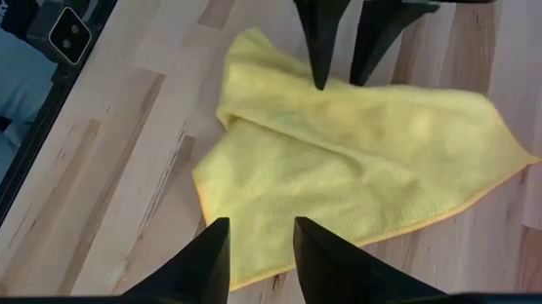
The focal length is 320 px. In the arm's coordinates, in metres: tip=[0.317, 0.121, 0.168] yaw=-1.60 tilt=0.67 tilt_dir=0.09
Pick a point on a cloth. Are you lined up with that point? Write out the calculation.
Cloth: pixel (373, 160)
Where the gripper would land, going straight down: (264, 258)
Gap right in the picture ≈ 0.095 m
Gap up in the picture ≈ 0.080 m
Picture right, in the arm's axes = (cos(yaw), sin(yaw)) = (cos(-1.60), sin(-1.60)) = (-0.029, -1.000)
Picture up, in the arm's axes = (-sin(yaw), cos(yaw)) = (1.000, -0.029)
Move = gap right · picture right + gap up · picture up = 0.095 · (-0.029, -1.000) + 0.080 · (1.000, -0.029) = (0.077, -0.097) m
Target = tip + move = (0.317, 0.121) + (0.077, -0.097) = (0.394, 0.024) m
Length of the move = √(0.077² + (-0.097)²) = 0.124 m
Lined up (within 0.02 m)? 0.124 ≥ 0.02, so no
